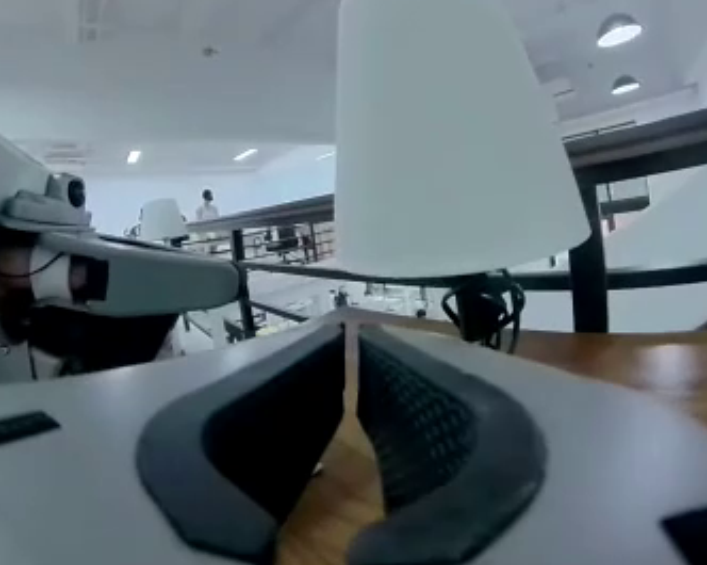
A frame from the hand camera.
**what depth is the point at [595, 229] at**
The point at [595, 229] sits about 18.0 in away.

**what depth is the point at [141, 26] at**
The point at [141, 26] sits about 110.0 in away.

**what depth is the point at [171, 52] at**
The point at [171, 52] sits about 129.7 in away.

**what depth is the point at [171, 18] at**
The point at [171, 18] sits about 110.1 in away.

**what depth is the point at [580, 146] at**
The point at [580, 146] sits about 16.8 in away.

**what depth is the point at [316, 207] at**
The point at [316, 207] sits about 38.5 in away.

